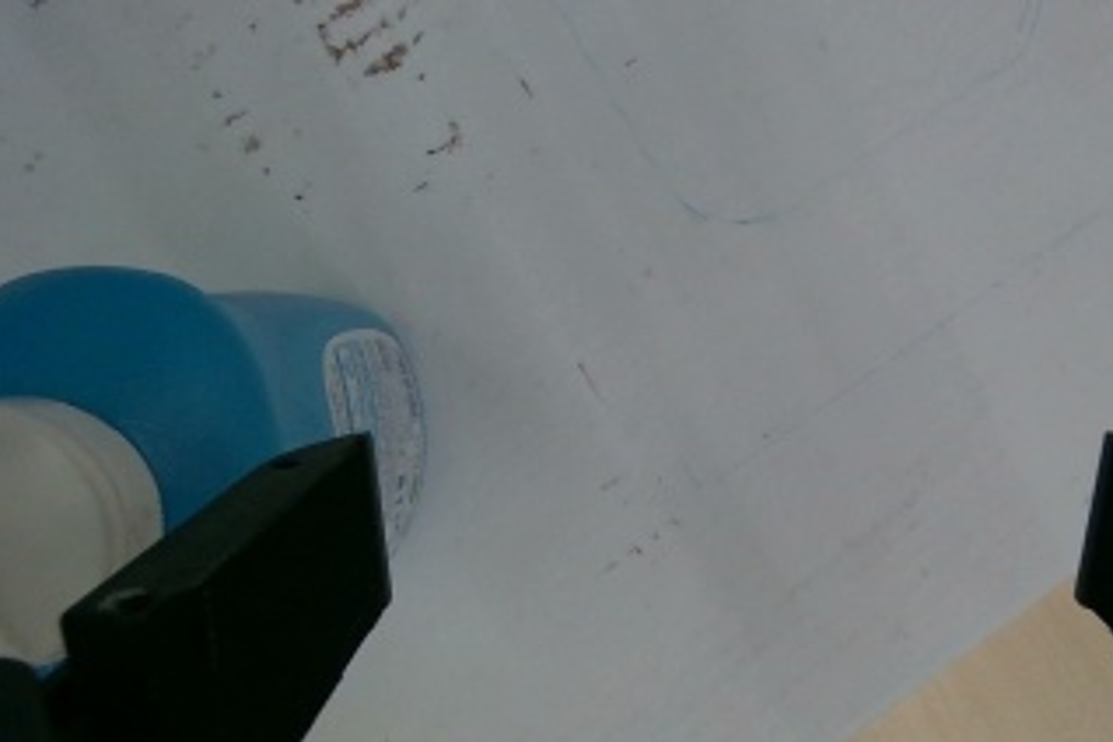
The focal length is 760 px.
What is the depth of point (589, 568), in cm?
29.0
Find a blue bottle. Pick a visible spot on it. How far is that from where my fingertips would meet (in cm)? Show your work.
Where the fingertips would meet: at (724, 463), depth ~ 11.2 cm
Blue bottle: at (225, 376), depth ~ 14.3 cm
Ahead = object depth - fingertip depth = 14.3 - 11.2 = 3.1 cm
Right of the fingertips ~ -9.2 cm
Down from the fingertips ~ -1.5 cm
Straight-line distance = sqrt(ahead**2 + right**2 + down**2) = sqrt(3.1**2 + (-9.2)**2 + (-1.5)**2) = 9.8 cm
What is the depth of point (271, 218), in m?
0.263
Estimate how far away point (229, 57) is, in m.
0.257
